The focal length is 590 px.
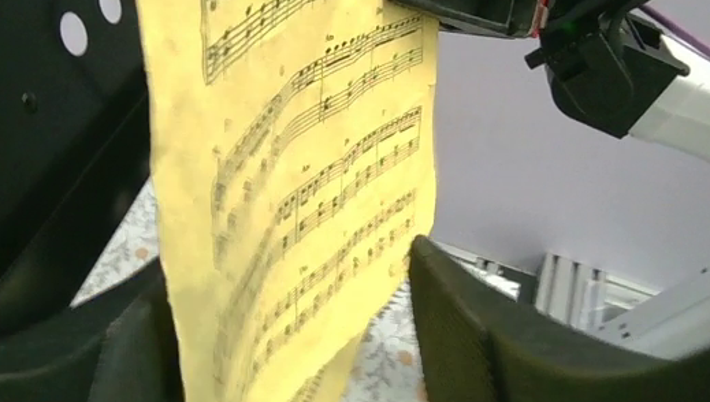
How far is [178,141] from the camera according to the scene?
3.93 inches

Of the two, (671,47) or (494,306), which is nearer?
(494,306)

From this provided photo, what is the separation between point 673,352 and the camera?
0.529 metres

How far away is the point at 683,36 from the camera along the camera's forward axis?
0.399m

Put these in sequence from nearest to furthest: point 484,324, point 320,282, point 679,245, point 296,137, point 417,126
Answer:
point 484,324, point 296,137, point 320,282, point 417,126, point 679,245

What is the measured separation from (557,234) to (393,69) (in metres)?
0.744

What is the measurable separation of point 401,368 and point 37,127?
58.6 cm

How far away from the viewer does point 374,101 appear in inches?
8.86

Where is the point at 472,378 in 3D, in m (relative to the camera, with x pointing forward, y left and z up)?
(0.102, -0.020, -0.030)

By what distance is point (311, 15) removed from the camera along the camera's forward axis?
162mm

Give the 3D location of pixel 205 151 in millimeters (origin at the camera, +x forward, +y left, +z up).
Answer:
(110, 28, 10)

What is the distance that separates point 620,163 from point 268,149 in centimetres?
75.8

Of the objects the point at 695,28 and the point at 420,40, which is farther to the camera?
the point at 695,28

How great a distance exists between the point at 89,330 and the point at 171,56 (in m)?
0.044

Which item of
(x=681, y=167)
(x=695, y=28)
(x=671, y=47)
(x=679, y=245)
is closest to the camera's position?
(x=671, y=47)

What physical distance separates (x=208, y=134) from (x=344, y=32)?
92 millimetres

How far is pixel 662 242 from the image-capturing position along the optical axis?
0.857m

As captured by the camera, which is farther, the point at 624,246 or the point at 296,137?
the point at 624,246

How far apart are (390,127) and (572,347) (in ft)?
0.570

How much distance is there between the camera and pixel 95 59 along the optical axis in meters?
0.313

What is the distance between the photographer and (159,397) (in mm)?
110

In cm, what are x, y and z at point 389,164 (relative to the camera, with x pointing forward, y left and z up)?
(24.9, -1.4, 1.6)

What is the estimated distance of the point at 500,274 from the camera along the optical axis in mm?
924
